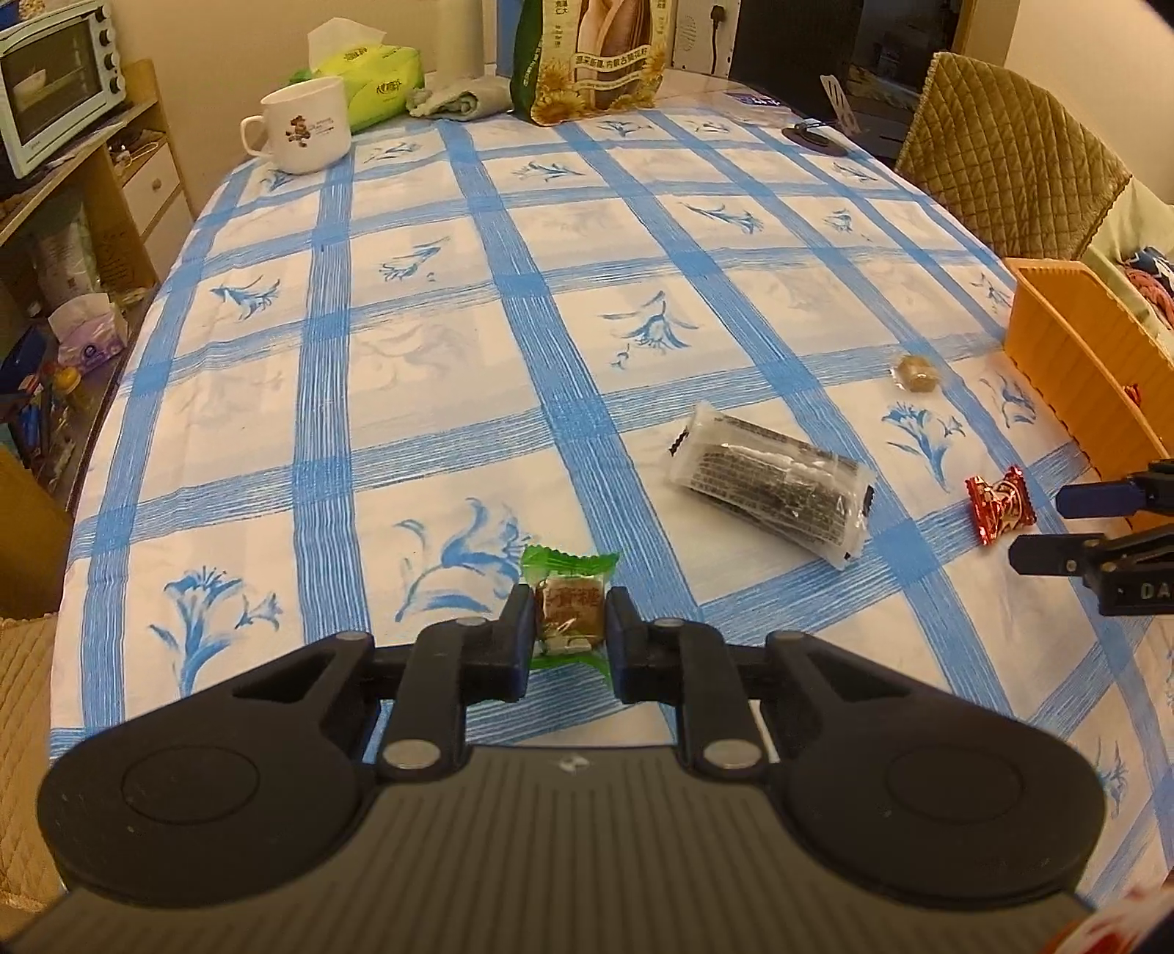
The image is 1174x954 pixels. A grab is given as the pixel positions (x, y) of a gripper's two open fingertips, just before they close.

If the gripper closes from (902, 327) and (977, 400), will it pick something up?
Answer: No

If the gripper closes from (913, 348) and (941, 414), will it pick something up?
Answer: Yes

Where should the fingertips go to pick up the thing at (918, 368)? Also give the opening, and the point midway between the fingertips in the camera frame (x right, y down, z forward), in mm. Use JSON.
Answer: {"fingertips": [[876, 375], [950, 378]], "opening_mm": 65, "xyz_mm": [208, -53, 281]}

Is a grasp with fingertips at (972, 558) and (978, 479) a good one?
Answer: No

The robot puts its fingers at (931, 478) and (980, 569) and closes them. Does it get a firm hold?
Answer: No

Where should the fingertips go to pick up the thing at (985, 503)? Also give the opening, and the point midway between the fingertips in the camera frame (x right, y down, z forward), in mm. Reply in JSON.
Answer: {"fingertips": [[953, 512], [1037, 504]], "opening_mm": 75, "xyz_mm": [225, 24, 223]}

